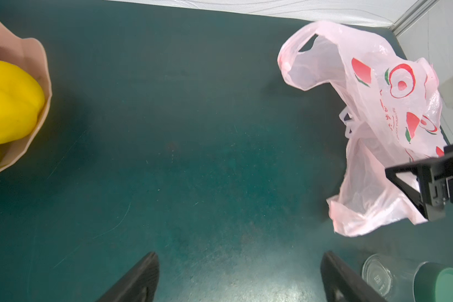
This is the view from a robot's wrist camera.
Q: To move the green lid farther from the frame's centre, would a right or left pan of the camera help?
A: left
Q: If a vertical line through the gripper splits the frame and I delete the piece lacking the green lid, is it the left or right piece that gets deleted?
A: left
